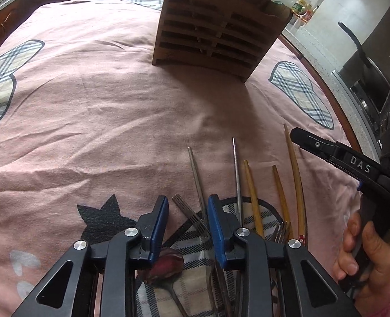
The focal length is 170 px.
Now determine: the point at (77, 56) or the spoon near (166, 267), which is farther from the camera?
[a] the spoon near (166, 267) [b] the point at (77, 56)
[b]

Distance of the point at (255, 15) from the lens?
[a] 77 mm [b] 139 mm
[b]

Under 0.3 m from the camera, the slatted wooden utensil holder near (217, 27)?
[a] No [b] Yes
[b]

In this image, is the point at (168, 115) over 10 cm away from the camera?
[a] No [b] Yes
[b]

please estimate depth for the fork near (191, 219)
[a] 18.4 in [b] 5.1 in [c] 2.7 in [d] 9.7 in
[b]

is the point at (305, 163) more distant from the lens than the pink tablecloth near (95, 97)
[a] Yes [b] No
[a]

